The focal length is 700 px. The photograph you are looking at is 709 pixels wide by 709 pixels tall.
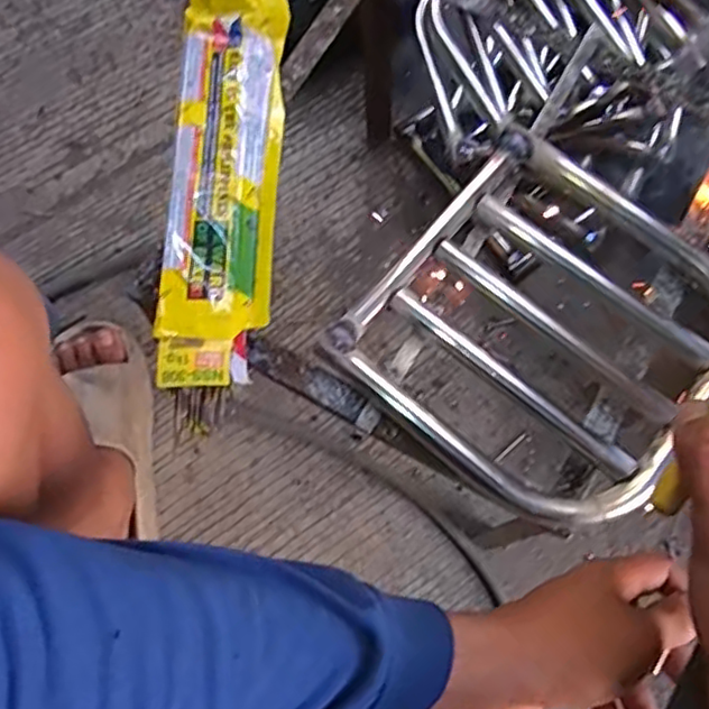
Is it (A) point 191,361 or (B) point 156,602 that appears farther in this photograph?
(A) point 191,361

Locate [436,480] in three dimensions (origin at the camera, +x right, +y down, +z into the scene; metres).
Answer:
(0.091, 0.139, 0.769)

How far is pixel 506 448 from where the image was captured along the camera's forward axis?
0.786 metres

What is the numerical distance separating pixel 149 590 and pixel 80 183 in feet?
2.391

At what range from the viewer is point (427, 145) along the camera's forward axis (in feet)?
2.751

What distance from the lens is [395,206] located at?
0.858 m

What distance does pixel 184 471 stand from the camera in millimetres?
788

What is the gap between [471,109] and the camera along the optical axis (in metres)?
0.792

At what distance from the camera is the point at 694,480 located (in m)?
0.283

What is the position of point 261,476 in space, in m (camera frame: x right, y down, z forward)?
(-0.103, 0.136, 0.784)

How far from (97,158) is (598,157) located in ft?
1.996

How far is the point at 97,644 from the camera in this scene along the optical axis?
24.8 cm

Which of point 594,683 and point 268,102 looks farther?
point 268,102

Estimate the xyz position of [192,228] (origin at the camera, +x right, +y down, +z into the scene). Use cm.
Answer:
(-11.8, -9.2, 51.0)

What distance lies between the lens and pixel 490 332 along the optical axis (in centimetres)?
81.5

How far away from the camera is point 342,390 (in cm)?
50.8

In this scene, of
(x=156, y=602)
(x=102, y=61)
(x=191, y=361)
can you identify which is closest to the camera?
(x=156, y=602)

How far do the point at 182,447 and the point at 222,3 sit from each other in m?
0.453

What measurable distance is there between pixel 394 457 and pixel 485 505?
0.366ft

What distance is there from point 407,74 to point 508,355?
39.5cm

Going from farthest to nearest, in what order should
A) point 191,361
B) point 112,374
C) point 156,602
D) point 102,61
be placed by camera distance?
point 102,61
point 112,374
point 191,361
point 156,602

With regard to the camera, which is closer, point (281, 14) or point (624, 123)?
point (281, 14)

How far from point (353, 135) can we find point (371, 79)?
74 millimetres
